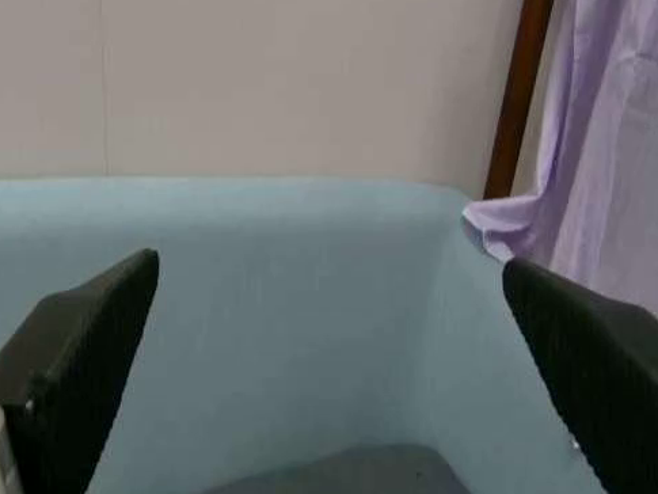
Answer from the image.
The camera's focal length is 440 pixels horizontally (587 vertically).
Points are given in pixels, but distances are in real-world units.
- What is the Euclidean distance between point (537, 27) and point (262, 421)?
- Roughly 71.3 cm.
- Kindly provide the distance between point (248, 392) and point (437, 273).
- They're about 37.6 cm apart.
- I'd like the distance from the camera to point (274, 8).
- Roughly 67.6 cm.
